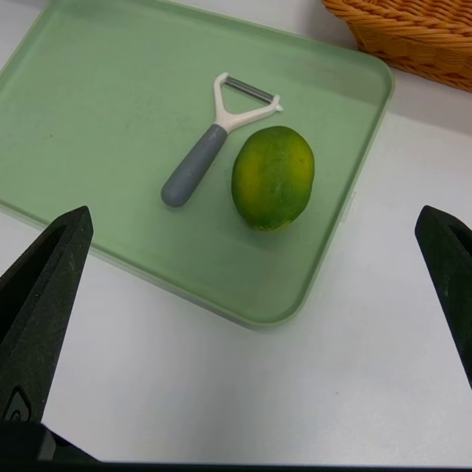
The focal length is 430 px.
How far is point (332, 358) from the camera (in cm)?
32.4
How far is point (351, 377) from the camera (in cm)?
31.8
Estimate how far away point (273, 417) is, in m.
0.317
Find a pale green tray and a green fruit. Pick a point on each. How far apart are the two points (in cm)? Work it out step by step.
Pale green tray: at (88, 122), depth ≈ 42.4 cm
Green fruit: at (275, 161), depth ≈ 31.0 cm
Difference across the image ≈ 18.0 cm
Depth difference = 42.4 - 31.0 = 11.4 cm
Total distance = √(difference across the image² + depth difference²) = √(18.0² + 11.4²) = 21.3 cm
